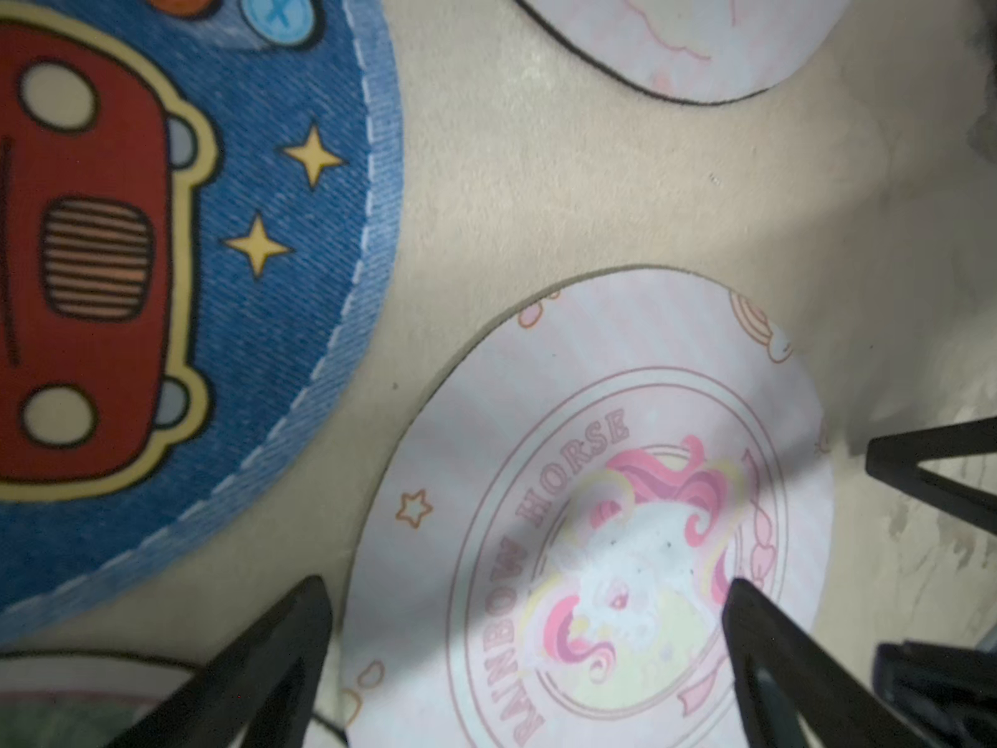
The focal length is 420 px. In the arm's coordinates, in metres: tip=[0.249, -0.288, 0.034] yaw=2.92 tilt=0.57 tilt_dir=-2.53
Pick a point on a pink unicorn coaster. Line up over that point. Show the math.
Pink unicorn coaster: pixel (604, 518)
Going straight down, the gripper lands at: (508, 561)
Offset right in the image ≈ 0.030 m
Offset up in the image ≈ 0.007 m
Image right, in the arm's axes = (cos(yaw), sin(yaw)) = (cos(2.92), sin(2.92)) = (-0.976, 0.220)
Image up, in the arm's axes = (-sin(yaw), cos(yaw)) = (-0.220, -0.976)
Move = offset right * image right + offset up * image up = 0.030 * (-0.976, 0.220) + 0.007 * (-0.220, -0.976) = (-0.031, 0.000) m
Goal = tip + move = (0.249, -0.288) + (-0.031, 0.000) = (0.218, -0.288) m
Length of the move = sqrt((-0.031)^2 + 0.000^2) = 0.031 m
Lined up already (within 0.02 m)? 0.031 >= 0.02, so no
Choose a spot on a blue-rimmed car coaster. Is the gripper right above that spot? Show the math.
Blue-rimmed car coaster: pixel (151, 258)
Going straight down, the gripper lands at: (508, 561)
Offset right in the image ≈ -0.071 m
Offset up in the image ≈ 0.070 m
Image right, in the arm's axes = (cos(yaw), sin(yaw)) = (cos(2.92), sin(2.92)) = (-0.976, 0.220)
Image up, in the arm's axes = (-sin(yaw), cos(yaw)) = (-0.220, -0.976)
Move = offset right * image right + offset up * image up = -0.071 * (-0.976, 0.220) + 0.070 * (-0.220, -0.976) = (0.054, -0.084) m
Goal = tip + move = (0.249, -0.288) + (0.054, -0.084) = (0.303, -0.372) m
Length of the move = sqrt(0.054^2 + (-0.084)^2) = 0.100 m
Lined up (within 0.02 m)? 0.100 >= 0.02, so no
